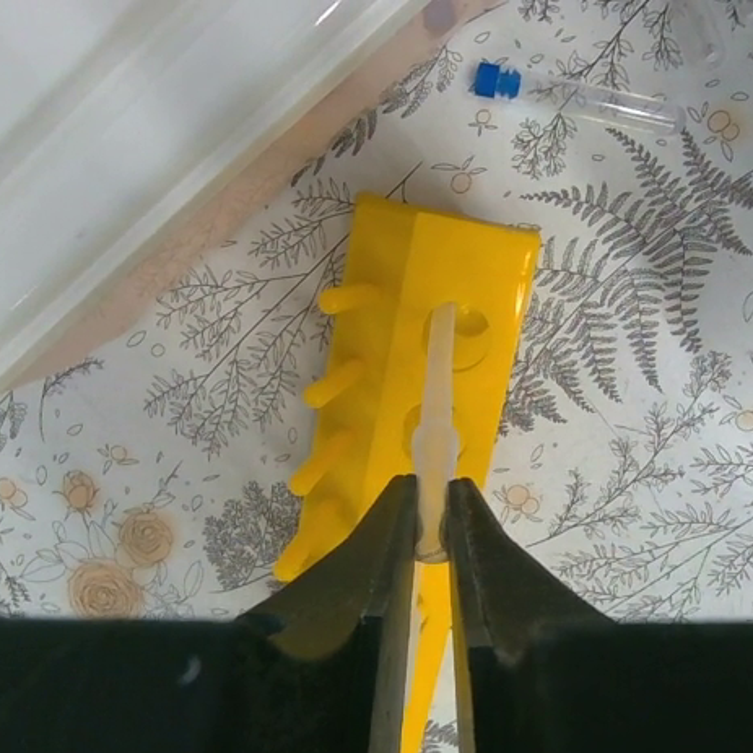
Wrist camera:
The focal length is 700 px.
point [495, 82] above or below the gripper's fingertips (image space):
above
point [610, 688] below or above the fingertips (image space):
below
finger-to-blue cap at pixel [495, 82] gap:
19.2 centimeters
